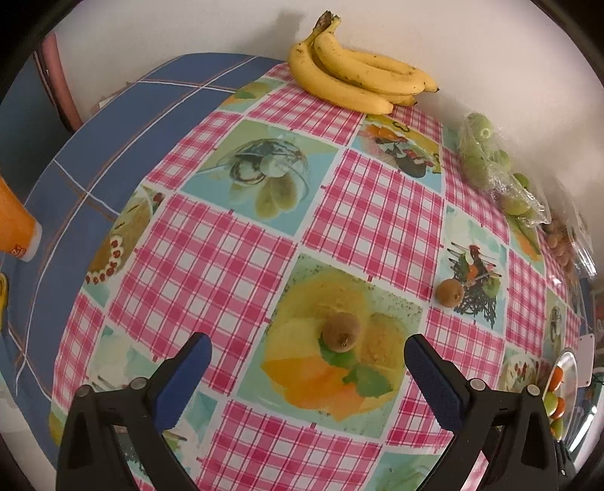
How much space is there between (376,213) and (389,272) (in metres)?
0.055

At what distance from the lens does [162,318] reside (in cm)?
14.3

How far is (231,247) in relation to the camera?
0.169 meters

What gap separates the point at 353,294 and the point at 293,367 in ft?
0.227

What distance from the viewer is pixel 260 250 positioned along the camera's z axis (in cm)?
17.1

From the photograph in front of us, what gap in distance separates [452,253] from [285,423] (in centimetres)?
21.0

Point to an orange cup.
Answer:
[14,226]

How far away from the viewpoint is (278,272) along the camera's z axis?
0.551 ft

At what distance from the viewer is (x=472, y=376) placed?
159 millimetres

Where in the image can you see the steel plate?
(570,364)

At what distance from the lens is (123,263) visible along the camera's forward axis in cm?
15.1

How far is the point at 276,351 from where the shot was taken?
0.491 feet

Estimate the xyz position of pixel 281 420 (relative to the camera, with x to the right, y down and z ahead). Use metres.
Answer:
(-0.017, 0.106, 0.133)

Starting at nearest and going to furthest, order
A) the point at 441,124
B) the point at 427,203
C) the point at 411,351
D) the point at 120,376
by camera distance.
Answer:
the point at 411,351 → the point at 120,376 → the point at 427,203 → the point at 441,124

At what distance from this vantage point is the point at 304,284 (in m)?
0.167

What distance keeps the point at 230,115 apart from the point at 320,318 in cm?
24.2

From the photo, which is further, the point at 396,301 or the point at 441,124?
the point at 441,124

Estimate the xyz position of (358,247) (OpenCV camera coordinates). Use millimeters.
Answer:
(43, -15, 184)

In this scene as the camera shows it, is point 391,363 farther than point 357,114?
No
